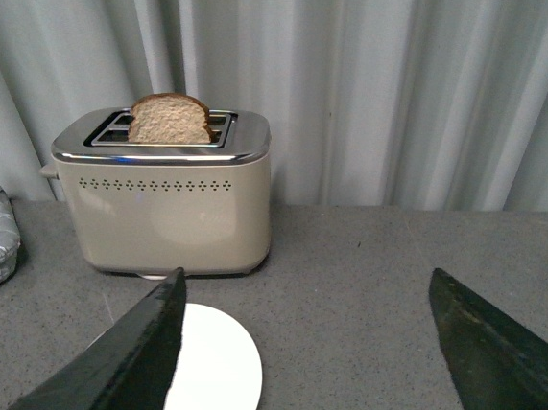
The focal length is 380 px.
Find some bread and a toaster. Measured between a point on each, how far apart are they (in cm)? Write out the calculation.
Bread: at (167, 118), depth ≈ 44.3 cm
Toaster: at (156, 209), depth ≈ 43.8 cm
Difference in the image plane ≈ 10.6 cm
Depth difference = 44.3 − 43.8 = 0.5 cm
Distance = √(difference in the image plane² + depth difference²) = √(10.6² + 0.5²) = 10.6 cm
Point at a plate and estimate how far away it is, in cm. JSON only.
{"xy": [218, 374], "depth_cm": 38.3}
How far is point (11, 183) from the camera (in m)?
0.653
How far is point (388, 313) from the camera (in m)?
0.455
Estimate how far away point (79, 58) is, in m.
0.537
